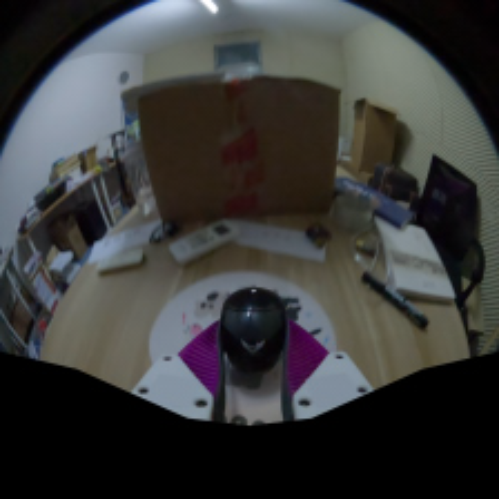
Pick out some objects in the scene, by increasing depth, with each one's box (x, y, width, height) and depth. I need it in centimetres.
black marker pen: [361, 272, 67, 58]; 25.6 cm
round white mat: [149, 272, 187, 89]; 26.0 cm
cardboard box: [136, 78, 203, 145]; 34.7 cm
small brown object: [305, 223, 25, 24]; 36.6 cm
white remote control: [169, 221, 69, 44]; 37.0 cm
white paper sheet: [236, 221, 89, 42]; 39.6 cm
white paper sheet: [89, 221, 71, 42]; 42.4 cm
cardboard box: [352, 98, 45, 76]; 129.7 cm

